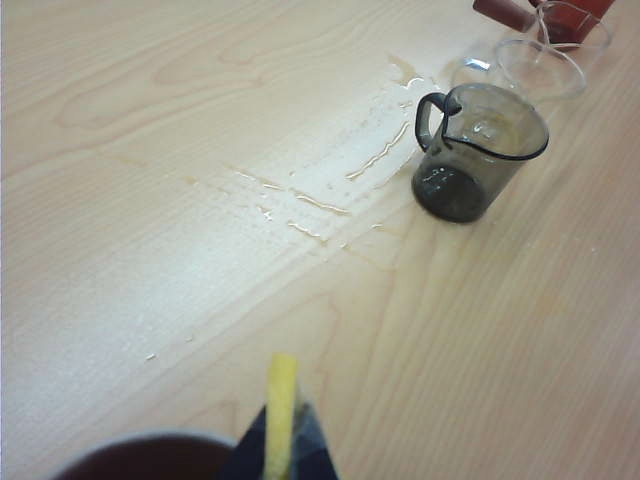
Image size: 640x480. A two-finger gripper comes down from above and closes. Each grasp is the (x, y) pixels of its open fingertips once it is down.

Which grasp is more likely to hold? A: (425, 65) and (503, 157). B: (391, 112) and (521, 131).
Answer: B

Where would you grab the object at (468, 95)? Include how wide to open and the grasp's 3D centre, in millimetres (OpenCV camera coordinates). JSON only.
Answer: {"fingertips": [[400, 117], [533, 192]], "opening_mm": 90, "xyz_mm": [81, -52, 271]}

